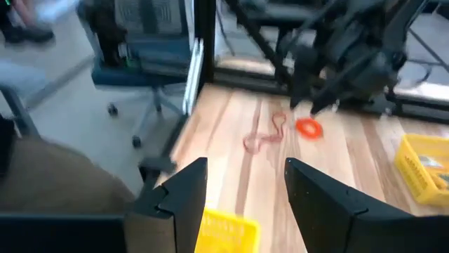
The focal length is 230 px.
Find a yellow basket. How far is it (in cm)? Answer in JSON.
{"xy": [421, 175], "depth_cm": 34.6}
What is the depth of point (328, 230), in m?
0.07
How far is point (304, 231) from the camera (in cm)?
8.5
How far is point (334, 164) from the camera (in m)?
0.41
